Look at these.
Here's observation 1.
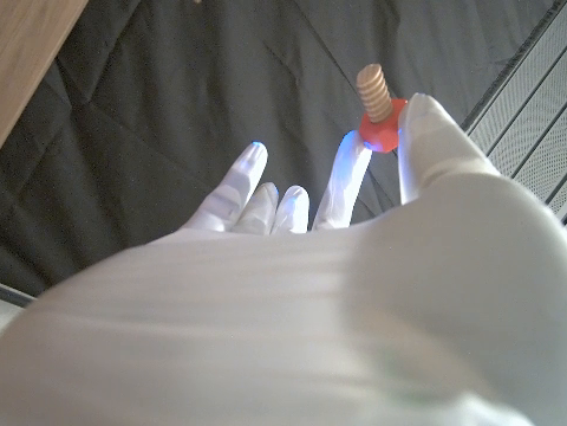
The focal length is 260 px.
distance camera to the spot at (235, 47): 52.2 cm
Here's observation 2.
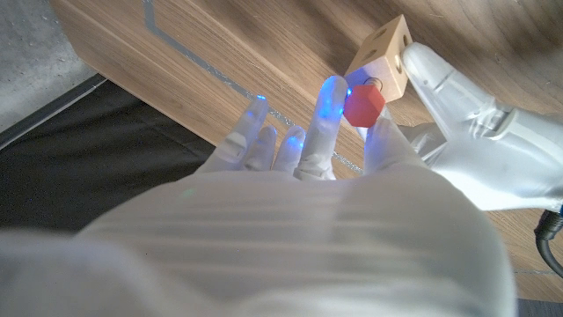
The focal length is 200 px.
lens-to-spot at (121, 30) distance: 38.0 cm
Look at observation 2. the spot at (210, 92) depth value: 42.4 cm
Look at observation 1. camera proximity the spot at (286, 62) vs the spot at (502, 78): The spot at (286, 62)
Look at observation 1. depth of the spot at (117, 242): 57.3 cm
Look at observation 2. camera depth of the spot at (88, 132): 48.7 cm
